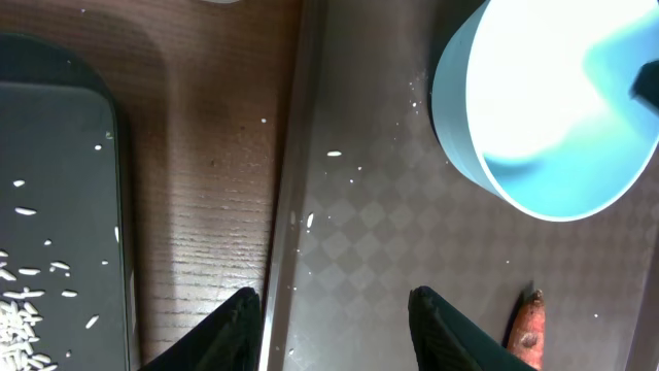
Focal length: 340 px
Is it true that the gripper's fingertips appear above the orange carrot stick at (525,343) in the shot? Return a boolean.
true

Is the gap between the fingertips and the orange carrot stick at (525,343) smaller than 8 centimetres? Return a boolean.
false

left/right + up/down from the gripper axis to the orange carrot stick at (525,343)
right by 12.0 centimetres, down by 10.4 centimetres

